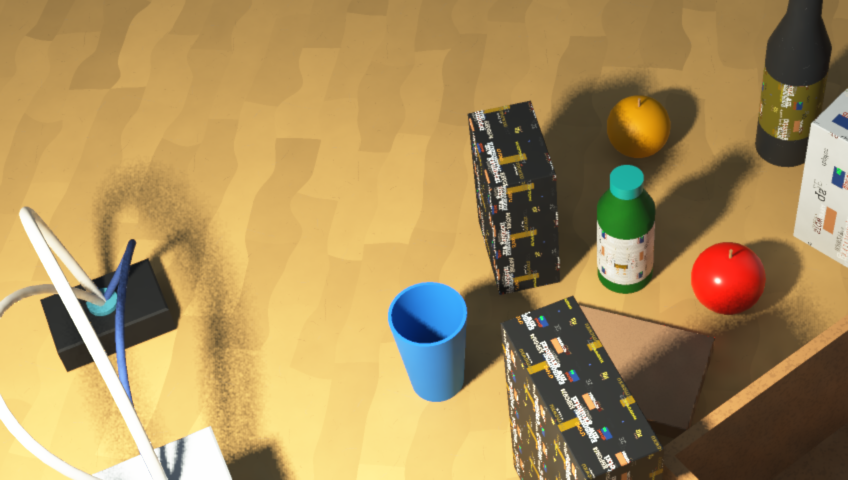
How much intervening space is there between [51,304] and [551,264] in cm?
48.0

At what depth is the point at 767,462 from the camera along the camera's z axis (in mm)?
1224

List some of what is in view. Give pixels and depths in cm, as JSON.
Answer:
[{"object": "cup", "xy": [426, 324], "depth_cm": 133.2}]

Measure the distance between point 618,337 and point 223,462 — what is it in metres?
0.39

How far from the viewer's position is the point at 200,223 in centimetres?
150.4

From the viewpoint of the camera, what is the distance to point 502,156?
131.0 centimetres

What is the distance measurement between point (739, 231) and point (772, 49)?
0.589ft

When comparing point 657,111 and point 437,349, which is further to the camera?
point 657,111

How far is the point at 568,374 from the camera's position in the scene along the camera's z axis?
108.6 cm

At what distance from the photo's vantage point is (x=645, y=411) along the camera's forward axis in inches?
50.81

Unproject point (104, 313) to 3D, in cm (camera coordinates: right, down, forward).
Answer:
(-30.3, 7.0, 139.3)

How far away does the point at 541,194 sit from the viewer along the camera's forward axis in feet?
4.29

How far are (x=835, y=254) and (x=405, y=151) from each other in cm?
44.8

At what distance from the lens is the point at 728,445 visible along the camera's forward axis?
114.5cm

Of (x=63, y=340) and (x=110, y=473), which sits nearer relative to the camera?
(x=110, y=473)

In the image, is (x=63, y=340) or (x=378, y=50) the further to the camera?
(x=378, y=50)

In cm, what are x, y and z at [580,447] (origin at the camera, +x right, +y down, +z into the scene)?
(11.2, 14.8, 104.6)

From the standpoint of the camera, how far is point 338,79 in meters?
1.62
